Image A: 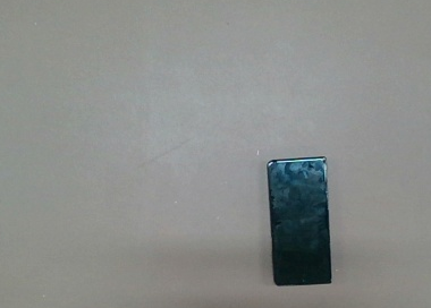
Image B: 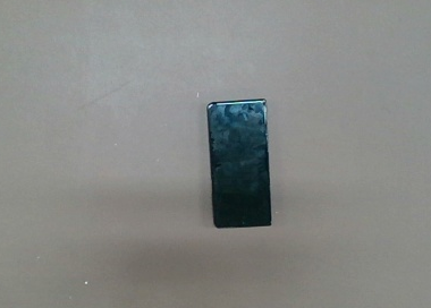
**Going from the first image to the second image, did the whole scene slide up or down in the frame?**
Up.

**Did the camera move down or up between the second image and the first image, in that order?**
Up.

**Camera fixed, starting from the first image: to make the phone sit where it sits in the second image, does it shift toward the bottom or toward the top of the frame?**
Toward the top.

